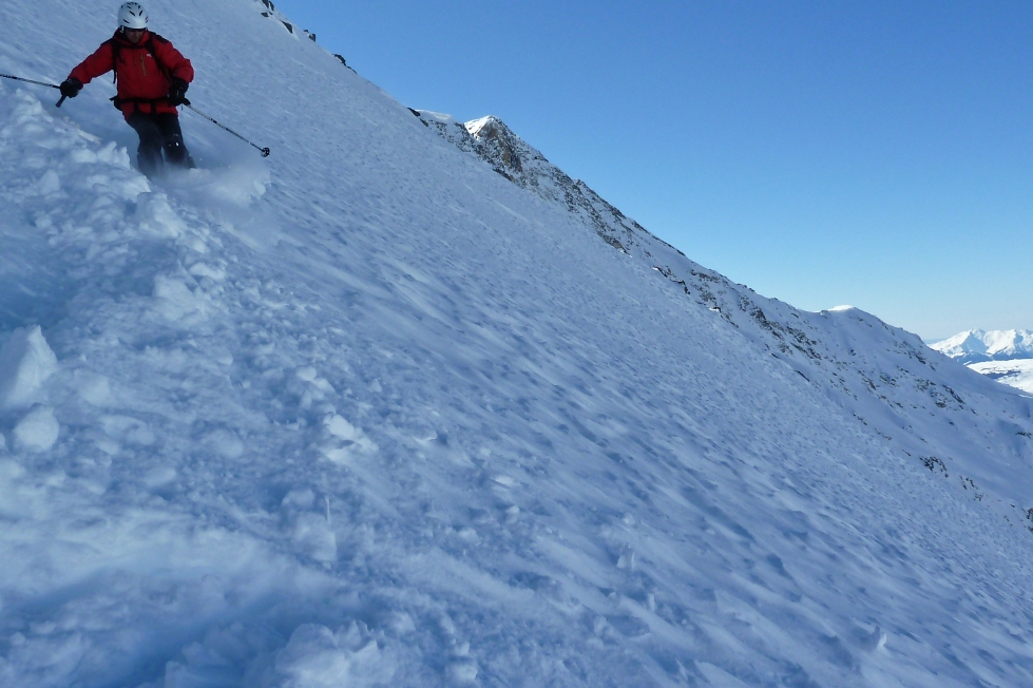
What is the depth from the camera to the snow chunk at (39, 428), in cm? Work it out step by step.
Edge pixels: (13, 429), (59, 429)
Actual size across the line of sight ≈ 20.5 cm
Apparent size = 59 − 13 = 46 px
Focal length ≈ 630 px
Depth = focal length × actual size / apparent size = 630 × 20.5 / 46 = 280.8 cm
